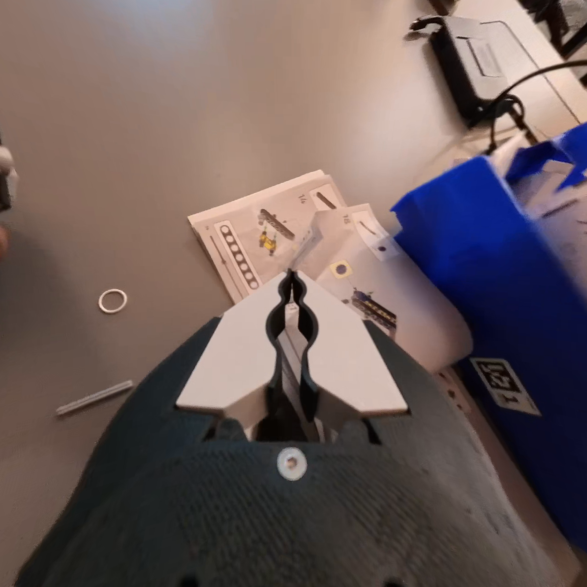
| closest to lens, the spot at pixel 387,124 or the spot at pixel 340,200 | the spot at pixel 340,200 |
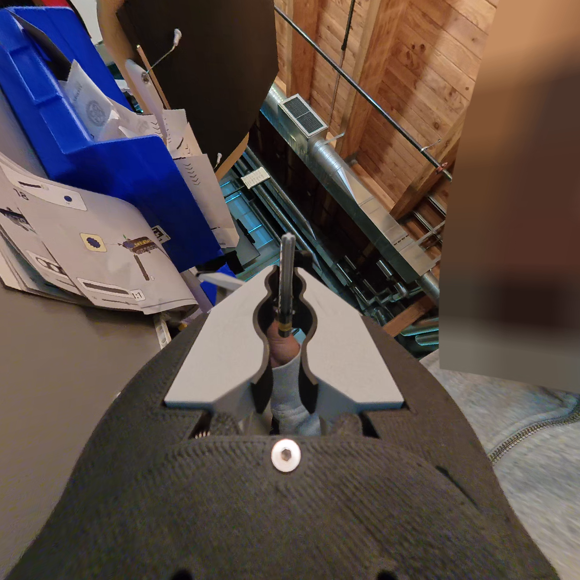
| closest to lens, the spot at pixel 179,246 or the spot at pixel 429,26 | the spot at pixel 179,246 |
